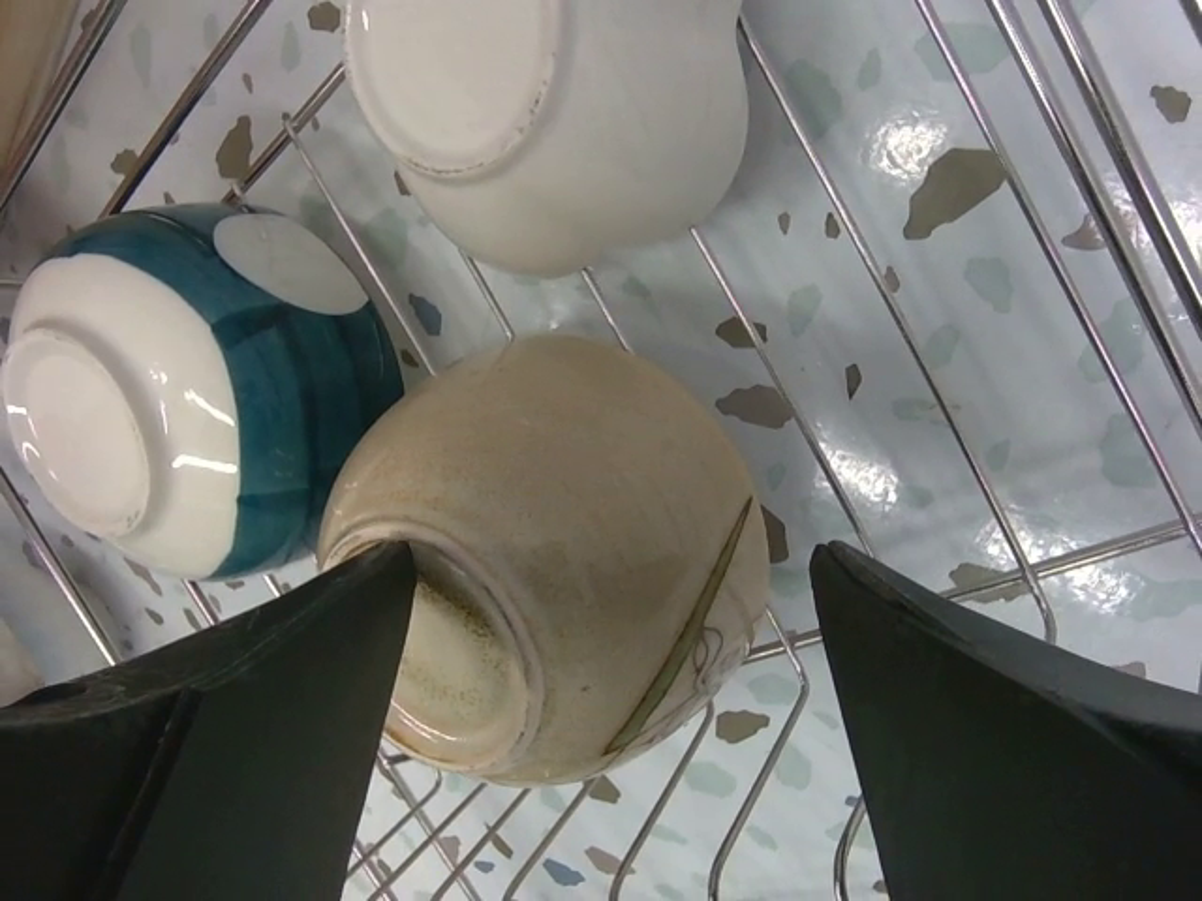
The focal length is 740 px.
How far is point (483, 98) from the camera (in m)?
0.138
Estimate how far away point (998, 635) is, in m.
0.092
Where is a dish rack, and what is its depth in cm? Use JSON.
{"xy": [1146, 226], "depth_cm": 15.6}
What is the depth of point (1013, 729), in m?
0.072
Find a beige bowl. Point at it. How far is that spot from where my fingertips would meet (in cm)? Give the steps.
Where the fingertips would meet: pixel (608, 551), depth: about 14.9 cm
Beige bowl: pixel (573, 505), depth: about 14.2 cm
Ahead = object depth - fingertip depth = 14.2 - 14.9 = -0.7 cm
Right of the fingertips: about -0.7 cm
Down from the fingertips: about -1.0 cm
Distance = sqrt(ahead^2 + right^2 + down^2) = sqrt((-0.7)^2 + (-0.7)^2 + (-1.0)^2) = 1.4 cm
